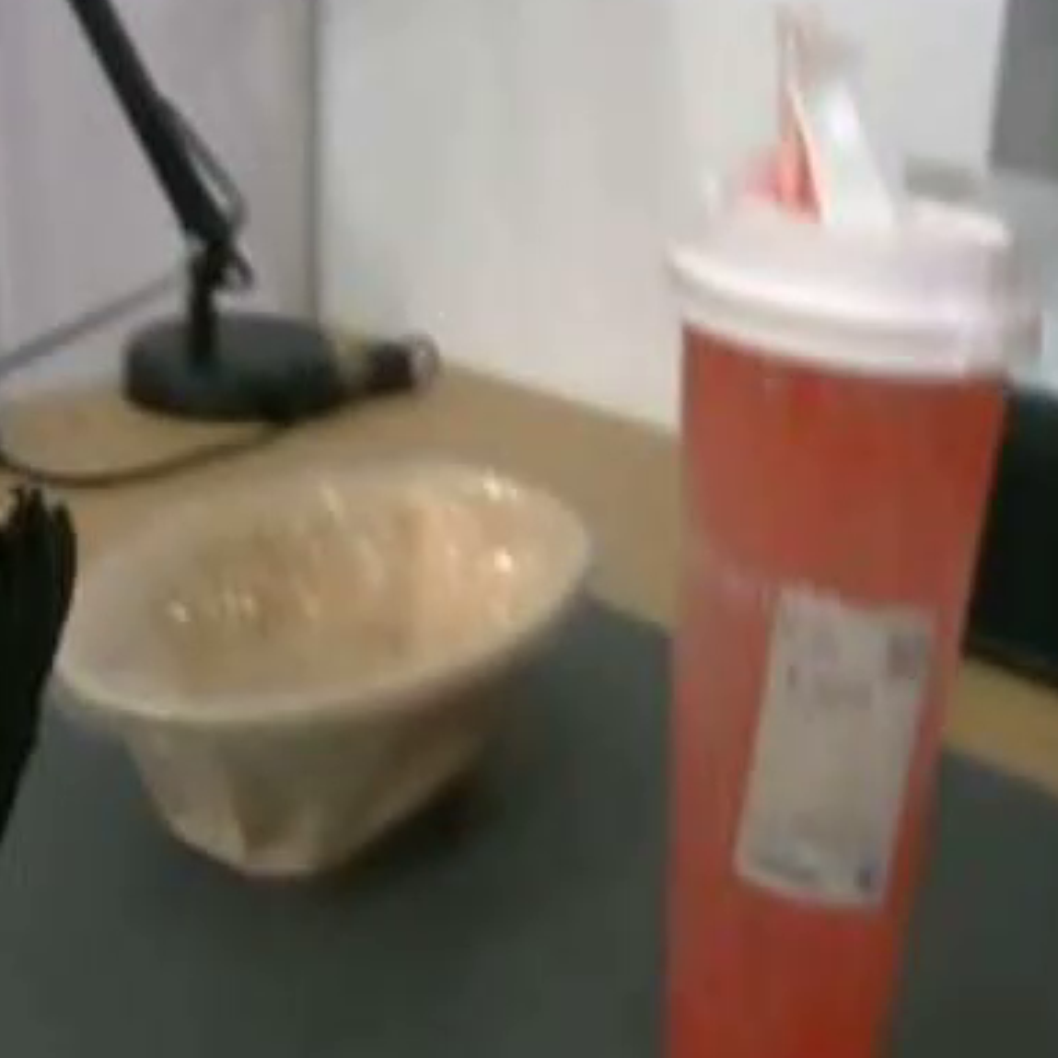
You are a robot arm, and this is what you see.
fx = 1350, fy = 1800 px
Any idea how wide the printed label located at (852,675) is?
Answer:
1.4 in wide.
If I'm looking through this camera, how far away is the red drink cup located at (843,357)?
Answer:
It's about 11.3 in away.
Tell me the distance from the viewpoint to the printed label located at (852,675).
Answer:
That's 12.2 in.
